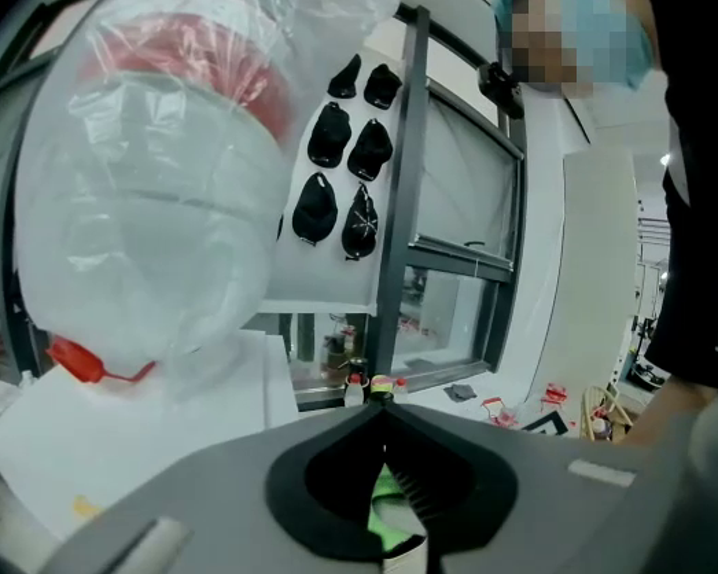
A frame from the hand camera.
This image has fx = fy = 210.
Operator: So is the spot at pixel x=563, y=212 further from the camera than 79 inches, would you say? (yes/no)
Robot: No.
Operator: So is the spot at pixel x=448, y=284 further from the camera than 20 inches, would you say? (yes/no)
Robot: Yes.
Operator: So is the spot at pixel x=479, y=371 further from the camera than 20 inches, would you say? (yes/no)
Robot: Yes.
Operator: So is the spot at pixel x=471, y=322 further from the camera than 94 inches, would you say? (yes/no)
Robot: No.
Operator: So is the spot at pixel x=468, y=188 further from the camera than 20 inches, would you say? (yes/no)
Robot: Yes.
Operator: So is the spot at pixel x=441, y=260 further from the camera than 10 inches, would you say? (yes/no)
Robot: Yes.
